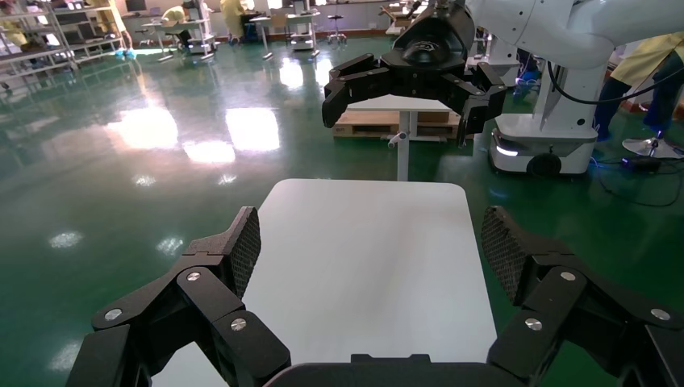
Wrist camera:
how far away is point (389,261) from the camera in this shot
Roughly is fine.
0.80 meters
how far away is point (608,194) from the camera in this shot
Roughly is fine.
2.59 meters
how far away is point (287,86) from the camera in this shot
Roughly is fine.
5.20 meters
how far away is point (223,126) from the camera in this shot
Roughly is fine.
4.00 meters
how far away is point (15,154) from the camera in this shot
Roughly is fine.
3.38 meters
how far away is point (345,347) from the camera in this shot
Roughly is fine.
0.62 meters
